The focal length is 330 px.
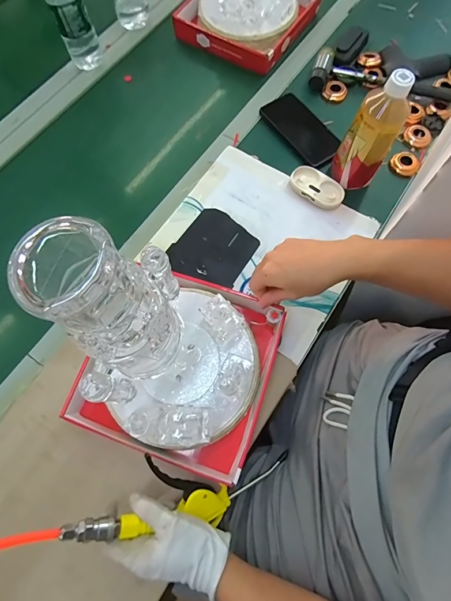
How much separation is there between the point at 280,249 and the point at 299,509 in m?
0.313

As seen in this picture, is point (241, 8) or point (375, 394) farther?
point (241, 8)

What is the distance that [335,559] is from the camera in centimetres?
35.5

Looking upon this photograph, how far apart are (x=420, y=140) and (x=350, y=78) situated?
18.8 centimetres

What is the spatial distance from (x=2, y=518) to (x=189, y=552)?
250 millimetres

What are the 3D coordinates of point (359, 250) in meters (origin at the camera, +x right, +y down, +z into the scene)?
(0.147, -0.055, 0.366)

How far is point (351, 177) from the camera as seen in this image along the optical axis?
0.546m

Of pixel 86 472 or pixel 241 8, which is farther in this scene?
pixel 241 8

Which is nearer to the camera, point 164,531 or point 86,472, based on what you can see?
point 164,531

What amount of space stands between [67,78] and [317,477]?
850 millimetres

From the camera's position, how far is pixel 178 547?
350 millimetres

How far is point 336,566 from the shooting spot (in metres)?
0.353

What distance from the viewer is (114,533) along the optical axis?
1.183 ft

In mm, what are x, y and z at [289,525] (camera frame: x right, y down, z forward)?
(76, 266, 395)

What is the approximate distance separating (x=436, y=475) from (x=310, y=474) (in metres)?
0.161

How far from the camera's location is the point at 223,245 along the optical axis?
55.5cm

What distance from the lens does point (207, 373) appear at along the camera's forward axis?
437 millimetres

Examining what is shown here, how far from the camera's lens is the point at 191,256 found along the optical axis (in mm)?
547

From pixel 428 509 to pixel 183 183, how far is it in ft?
1.835

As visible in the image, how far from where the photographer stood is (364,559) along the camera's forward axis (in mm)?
338

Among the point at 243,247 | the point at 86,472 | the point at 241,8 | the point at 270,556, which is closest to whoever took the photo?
the point at 270,556

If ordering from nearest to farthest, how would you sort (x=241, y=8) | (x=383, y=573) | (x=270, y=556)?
(x=383, y=573)
(x=270, y=556)
(x=241, y=8)

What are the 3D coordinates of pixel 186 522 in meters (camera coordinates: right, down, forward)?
(-0.043, 0.244, 0.367)
